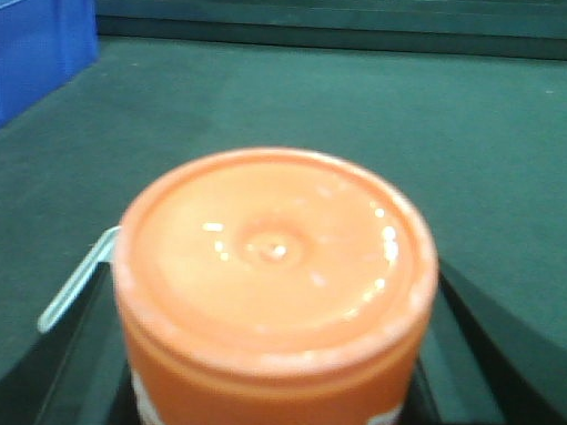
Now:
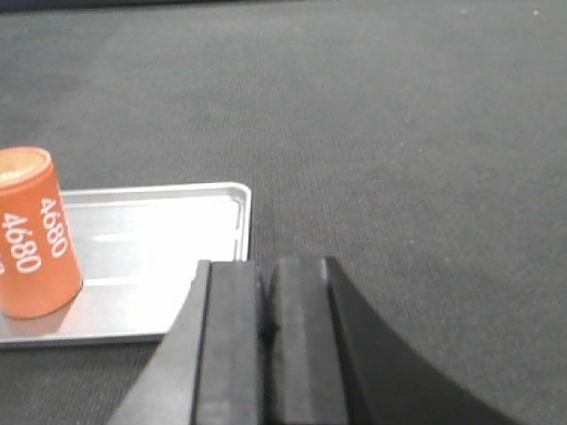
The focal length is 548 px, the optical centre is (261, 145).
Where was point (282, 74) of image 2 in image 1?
[377, 140]
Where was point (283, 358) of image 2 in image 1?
out of view
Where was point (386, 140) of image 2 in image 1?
[463, 222]
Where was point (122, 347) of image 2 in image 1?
hidden
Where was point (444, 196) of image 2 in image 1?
[505, 283]
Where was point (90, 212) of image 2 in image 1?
hidden
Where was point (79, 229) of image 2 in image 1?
hidden
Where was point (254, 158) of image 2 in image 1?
hidden
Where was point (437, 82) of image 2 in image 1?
[513, 169]
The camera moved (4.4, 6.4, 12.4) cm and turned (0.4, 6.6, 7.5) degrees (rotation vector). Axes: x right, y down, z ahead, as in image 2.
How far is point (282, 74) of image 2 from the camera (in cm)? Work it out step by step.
Match in image 1: (377, 140)
Lens distortion: small
Without the rotation = (377, 140) rotated by (-0.4, -6.6, -7.5) degrees = (311, 133)
Disparity in y = 133 − 74 = 59 px
Pixels from centre = 133 − 145 = -12 px
Depth = (focal length × move down − pixels from centre × move ahead) ÷ disparity = (548 × 6.4 − (-12) × 12.4) ÷ 59 = (3507.2 − (-148.8)) ÷ 59 = 3656 ÷ 59 = 62.0 cm
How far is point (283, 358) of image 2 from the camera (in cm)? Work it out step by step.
Match in image 1: out of view, so can't triangulate
Estimated depth ≈ 8.6 cm
